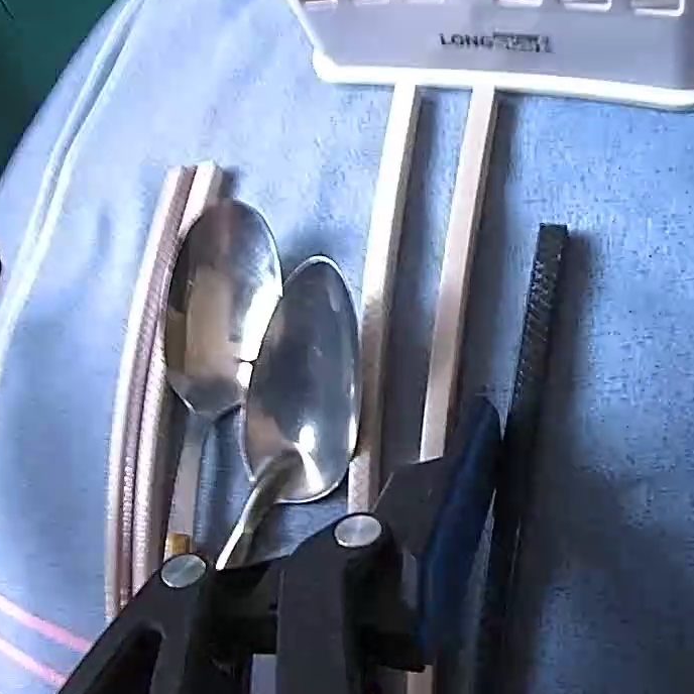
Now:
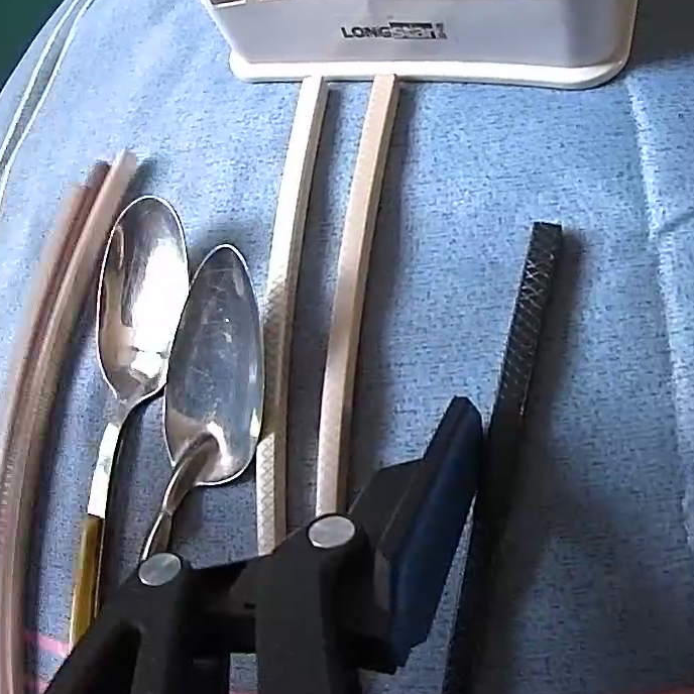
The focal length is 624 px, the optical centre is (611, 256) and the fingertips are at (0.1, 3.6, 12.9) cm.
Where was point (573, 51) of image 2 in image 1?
[683, 73]
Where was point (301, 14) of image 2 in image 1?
[396, 18]
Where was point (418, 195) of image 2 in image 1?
[522, 214]
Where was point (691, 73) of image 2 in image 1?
out of view
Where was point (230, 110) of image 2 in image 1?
[314, 112]
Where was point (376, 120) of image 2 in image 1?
[477, 133]
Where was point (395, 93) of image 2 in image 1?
[495, 106]
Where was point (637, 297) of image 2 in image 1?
out of view
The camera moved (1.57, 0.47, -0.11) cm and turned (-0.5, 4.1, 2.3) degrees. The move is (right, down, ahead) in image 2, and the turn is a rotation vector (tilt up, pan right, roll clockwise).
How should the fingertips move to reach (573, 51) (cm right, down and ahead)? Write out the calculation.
Match in image 1: (683, 73)
Lens distortion: small
Without the rotation = (683, 73) rotated by (0.5, -4.1, -2.3) degrees = (631, 66)
Shift in x = 631 − 573 = 58 px
Pixels from centre = 631 − 611 = 20 px
Depth = (focal length × move right − pixels from centre × move ahead) ÷ shift = (624 × 1.57 − 20 × (-0.11)) ÷ 58 = (979.68 − (-2.2)) ÷ 58 = 981.88 ÷ 58 = 16.9 cm
Right of the camera ≈ -1.1 cm
Down from the camera ≈ -5.8 cm
Offset = (right, down, depth) − fingertips = (-1.1, -5.8, 16.9) − (0.1, 3.6, 12.9) = (-1.2, -9.4, 4.0) cm
Between the fingers? no
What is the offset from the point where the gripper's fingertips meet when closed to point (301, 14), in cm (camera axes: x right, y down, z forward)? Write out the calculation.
Match in image 1: (396, 18)
Lens distortion: too large to triangulate
Depth by eye ≈ 15.7 cm
Right of the camera ≈ -9.1 cm
Down from the camera ≈ -7.1 cm
Offset = (right, down, depth) − fingertips = (-9.1, -7.1, 15.7) − (0.1, 3.6, 12.9) = (-9.2, -10.7, 2.8) cm
Between the fingers? no
